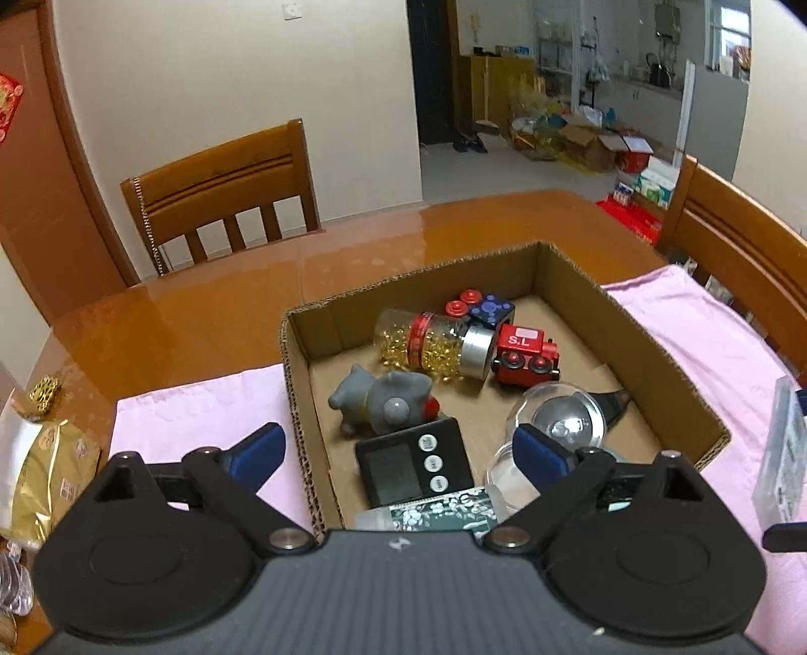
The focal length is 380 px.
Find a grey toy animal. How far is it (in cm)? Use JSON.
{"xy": [396, 401], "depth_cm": 22.7}
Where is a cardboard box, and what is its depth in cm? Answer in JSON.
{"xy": [606, 353], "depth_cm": 28.1}
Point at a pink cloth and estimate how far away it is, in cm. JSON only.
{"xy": [674, 308], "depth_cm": 34.5}
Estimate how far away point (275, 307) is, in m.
0.41
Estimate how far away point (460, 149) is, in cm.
298.0
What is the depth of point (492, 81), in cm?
280.4
